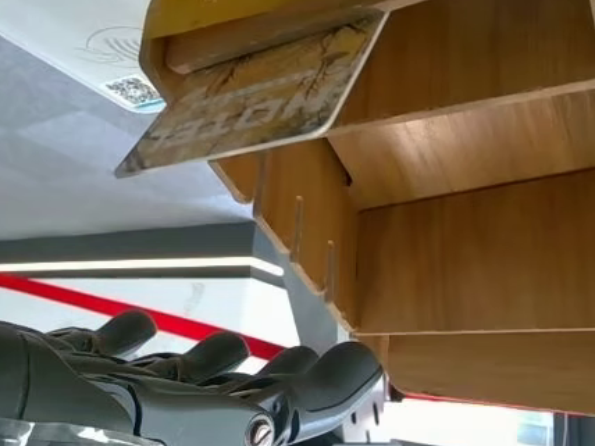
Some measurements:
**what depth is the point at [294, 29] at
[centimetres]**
It's about 13.9 centimetres away.

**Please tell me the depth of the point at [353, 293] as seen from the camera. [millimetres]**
Depth: 250 millimetres.

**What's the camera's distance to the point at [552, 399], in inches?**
Roughly 9.4 inches.

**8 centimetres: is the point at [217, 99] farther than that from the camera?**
yes

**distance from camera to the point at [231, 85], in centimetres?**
The point at [231, 85] sits about 14.2 centimetres away.

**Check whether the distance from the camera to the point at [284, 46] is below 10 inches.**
yes

